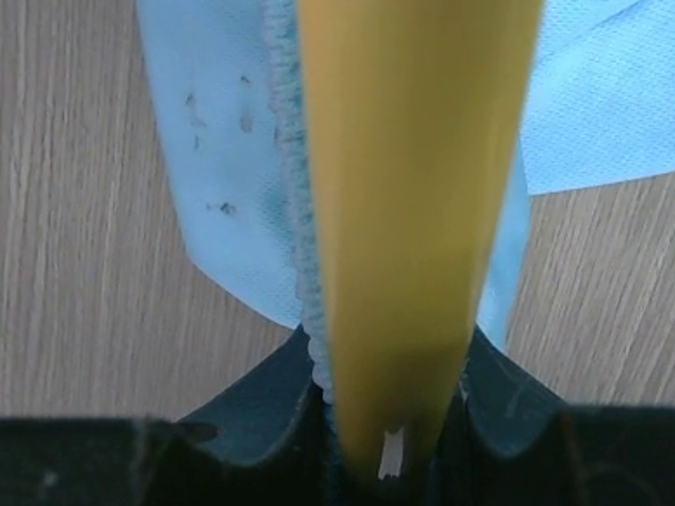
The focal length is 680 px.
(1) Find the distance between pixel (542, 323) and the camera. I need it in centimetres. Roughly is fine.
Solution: about 25 cm
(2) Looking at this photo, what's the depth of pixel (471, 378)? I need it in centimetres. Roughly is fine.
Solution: about 9 cm
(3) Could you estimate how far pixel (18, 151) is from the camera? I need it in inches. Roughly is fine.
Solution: about 10 in
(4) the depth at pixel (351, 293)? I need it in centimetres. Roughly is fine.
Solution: about 7 cm
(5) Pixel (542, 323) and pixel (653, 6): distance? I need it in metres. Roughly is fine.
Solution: about 0.12 m
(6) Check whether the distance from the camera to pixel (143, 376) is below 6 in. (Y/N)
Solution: N
